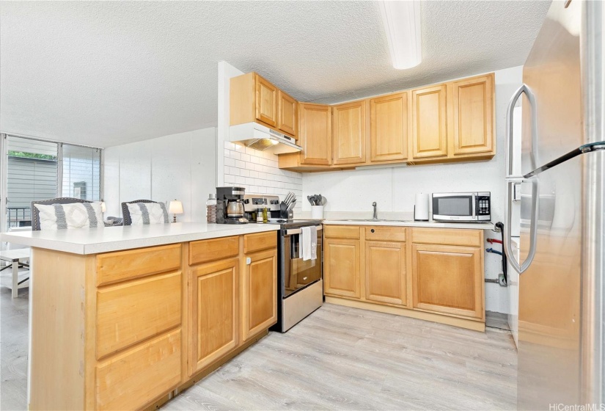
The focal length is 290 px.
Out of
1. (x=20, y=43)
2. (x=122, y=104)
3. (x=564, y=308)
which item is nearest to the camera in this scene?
(x=564, y=308)

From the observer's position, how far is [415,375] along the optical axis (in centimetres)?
181

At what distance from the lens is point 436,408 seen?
1515mm

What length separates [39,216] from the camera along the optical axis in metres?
2.06

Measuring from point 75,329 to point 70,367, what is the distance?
0.18 m

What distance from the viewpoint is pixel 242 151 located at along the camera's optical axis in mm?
2924

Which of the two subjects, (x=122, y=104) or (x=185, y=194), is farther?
(x=185, y=194)

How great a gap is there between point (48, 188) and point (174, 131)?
3.17 meters

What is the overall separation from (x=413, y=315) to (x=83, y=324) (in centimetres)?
262

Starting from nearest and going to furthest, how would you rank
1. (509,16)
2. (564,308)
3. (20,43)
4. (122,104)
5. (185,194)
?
(564,308)
(509,16)
(20,43)
(122,104)
(185,194)

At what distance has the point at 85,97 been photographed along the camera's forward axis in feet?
12.6

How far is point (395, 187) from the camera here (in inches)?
136

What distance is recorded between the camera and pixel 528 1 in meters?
1.96

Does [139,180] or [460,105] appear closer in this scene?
[460,105]

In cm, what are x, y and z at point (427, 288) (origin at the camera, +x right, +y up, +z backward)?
(118, -79, -270)

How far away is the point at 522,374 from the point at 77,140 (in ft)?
26.4

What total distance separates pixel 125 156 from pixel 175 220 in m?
2.42

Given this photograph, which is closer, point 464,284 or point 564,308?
point 564,308

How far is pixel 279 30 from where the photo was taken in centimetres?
225

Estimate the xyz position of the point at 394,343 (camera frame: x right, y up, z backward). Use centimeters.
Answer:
(73, -109, -226)

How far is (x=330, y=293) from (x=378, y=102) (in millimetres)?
2209

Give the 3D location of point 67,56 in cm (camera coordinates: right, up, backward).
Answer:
(-227, 144, -275)

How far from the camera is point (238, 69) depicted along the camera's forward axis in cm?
289
